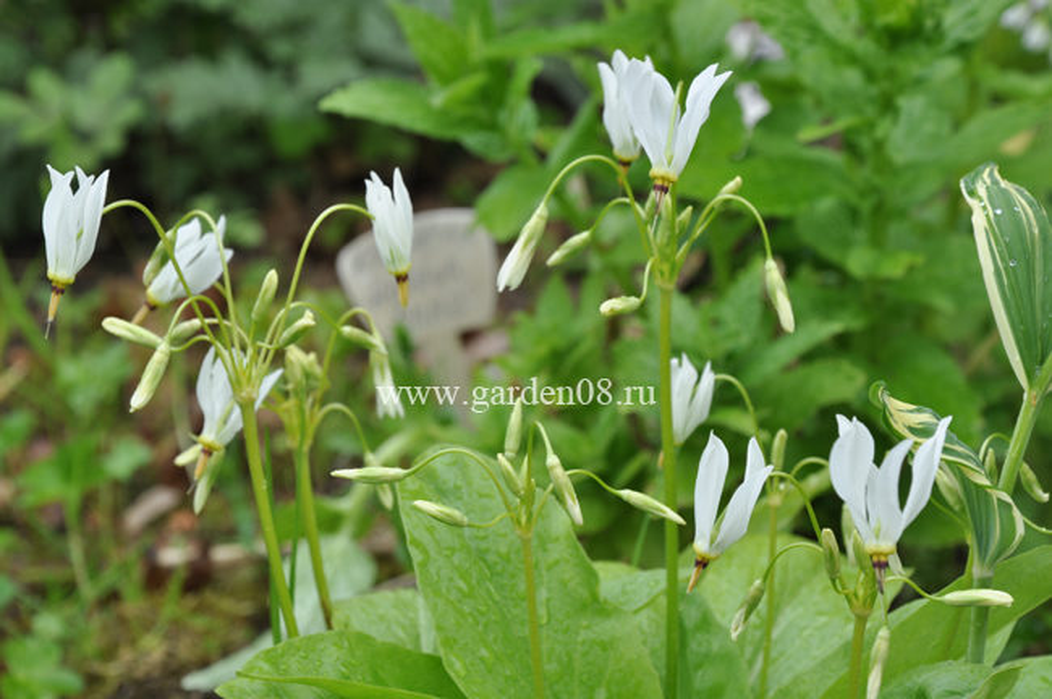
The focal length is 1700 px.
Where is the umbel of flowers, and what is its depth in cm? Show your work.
Pixel: (237, 338)
Edges: (49, 167), (330, 620)
Span in the image = √((330 − 49)² + (620 − 167)²) = 533 px
Real span ≈ 15.7 cm
Depth = focal length × real span ÷ span in the image = 1700 × 15.7 ÷ 533 = 50.1 cm
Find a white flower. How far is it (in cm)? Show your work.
Pixel: (882, 482)
Edges: (856, 418), (884, 565)
Span in the image = √((884 − 856)² + (565 − 418)²) = 150 px
Real span ≈ 3.8 cm
Depth = focal length × real span ÷ span in the image = 1700 × 3.8 ÷ 150 = 43.1 cm
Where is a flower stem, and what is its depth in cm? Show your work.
Pixel: (266, 513)
Edges: (243, 400), (292, 636)
Span in the image = √((292 − 243)² + (636 − 400)²) = 241 px
Real span ≈ 7.1 cm
Depth = focal length × real span ÷ span in the image = 1700 × 7.1 ÷ 241 = 50.1 cm
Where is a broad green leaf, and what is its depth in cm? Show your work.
Pixel: (967, 476)
Edges: (882, 382), (1013, 549)
Span in the image = √((1013 − 882)² + (549 − 382)²) = 212 px
Real span ≈ 5.9 cm
Depth = focal length × real span ÷ span in the image = 1700 × 5.9 ÷ 212 = 47.3 cm
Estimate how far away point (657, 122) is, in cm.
44.9
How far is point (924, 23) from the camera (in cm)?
69.8
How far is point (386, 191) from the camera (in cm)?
49.1
